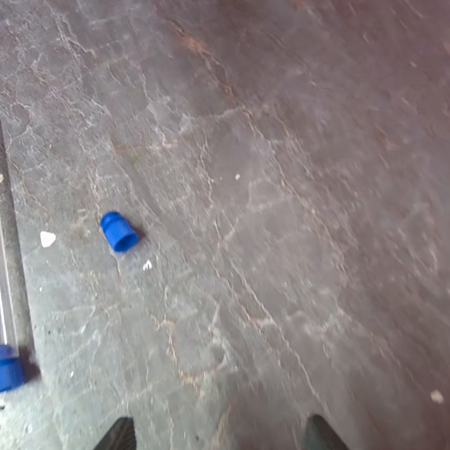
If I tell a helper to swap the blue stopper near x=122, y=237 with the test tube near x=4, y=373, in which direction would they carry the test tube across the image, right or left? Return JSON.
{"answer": "right"}
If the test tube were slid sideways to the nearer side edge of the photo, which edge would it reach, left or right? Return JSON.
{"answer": "left"}
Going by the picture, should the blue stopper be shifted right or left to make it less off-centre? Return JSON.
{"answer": "right"}
